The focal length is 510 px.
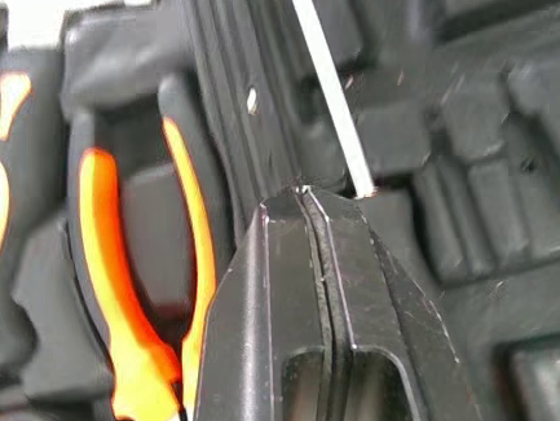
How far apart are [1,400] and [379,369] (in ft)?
0.53

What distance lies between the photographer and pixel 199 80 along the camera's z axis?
0.523ft

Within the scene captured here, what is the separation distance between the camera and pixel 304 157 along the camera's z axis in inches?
5.81

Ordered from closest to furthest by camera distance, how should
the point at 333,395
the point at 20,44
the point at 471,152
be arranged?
the point at 333,395, the point at 471,152, the point at 20,44

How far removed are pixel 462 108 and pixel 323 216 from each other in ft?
0.26

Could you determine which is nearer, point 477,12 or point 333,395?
point 333,395

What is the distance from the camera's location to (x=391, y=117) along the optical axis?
0.463ft

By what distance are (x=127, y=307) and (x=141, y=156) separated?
2.03 inches

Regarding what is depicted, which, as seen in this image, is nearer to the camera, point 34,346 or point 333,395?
point 333,395

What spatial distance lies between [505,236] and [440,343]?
80 mm

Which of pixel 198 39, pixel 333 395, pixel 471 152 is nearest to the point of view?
pixel 333 395

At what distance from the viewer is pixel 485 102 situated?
135 millimetres

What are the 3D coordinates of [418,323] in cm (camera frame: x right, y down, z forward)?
(1.7, 1.4, 6.6)

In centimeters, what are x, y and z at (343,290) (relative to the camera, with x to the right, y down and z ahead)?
(0.8, 1.0, 6.6)

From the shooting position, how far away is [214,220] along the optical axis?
14.8 centimetres

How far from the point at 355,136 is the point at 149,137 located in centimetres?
7.2

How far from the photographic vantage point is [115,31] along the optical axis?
0.17m

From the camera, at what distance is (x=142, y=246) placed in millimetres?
162

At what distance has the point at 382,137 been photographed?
0.14 meters

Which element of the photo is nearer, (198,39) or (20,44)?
(198,39)

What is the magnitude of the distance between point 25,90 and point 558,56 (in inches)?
6.68

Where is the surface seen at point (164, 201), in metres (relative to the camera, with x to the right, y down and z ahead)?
(-0.037, -0.003, 0.161)

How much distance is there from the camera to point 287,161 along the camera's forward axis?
144mm
